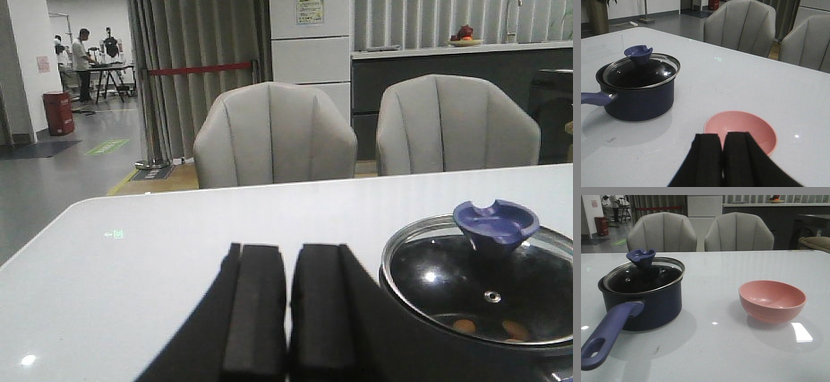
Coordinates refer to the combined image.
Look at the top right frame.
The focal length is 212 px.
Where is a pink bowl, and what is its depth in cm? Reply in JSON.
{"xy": [746, 126], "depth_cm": 45.1}
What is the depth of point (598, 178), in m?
0.344
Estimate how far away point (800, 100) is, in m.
0.639
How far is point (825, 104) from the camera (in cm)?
63.5
